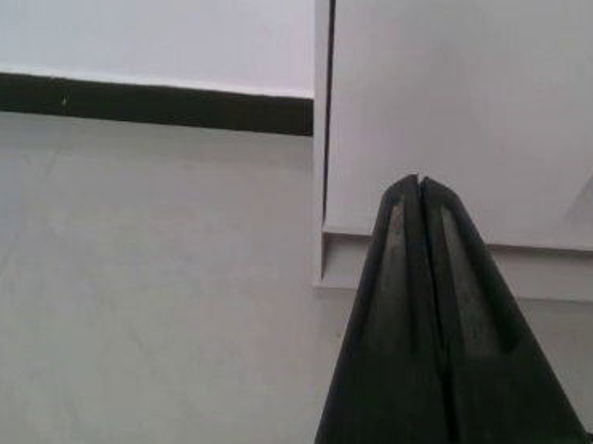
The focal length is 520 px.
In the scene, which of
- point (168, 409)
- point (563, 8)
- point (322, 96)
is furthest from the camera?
point (168, 409)

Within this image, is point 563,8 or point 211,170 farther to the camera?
point 211,170

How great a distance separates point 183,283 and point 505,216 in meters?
0.399

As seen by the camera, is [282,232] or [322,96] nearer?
[322,96]

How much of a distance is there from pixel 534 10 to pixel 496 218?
23.5 centimetres

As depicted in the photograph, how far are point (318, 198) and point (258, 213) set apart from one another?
0.767ft

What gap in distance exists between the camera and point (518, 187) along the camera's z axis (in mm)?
472

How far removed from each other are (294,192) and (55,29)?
1.214ft

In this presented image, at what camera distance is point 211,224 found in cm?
72.4

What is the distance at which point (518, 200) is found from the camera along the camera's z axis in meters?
0.487

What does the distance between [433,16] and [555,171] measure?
202mm

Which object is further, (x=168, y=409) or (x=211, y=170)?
(x=211, y=170)

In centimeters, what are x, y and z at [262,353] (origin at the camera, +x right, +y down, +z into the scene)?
(-3.8, 15.5, 62.9)

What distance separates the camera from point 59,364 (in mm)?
630

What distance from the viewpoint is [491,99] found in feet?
1.281

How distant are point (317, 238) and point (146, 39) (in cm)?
36.7

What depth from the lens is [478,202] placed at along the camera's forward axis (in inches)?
19.38

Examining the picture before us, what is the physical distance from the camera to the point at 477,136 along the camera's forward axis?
423 millimetres

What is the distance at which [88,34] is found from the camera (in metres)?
0.720

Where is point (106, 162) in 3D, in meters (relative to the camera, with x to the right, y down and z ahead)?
(-0.264, -0.085, 0.781)

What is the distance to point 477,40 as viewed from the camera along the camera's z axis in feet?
1.150

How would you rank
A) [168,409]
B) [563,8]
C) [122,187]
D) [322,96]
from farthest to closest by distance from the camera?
[122,187] > [168,409] > [322,96] > [563,8]

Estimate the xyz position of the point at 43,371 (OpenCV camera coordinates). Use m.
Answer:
(-0.276, 0.166, 0.626)
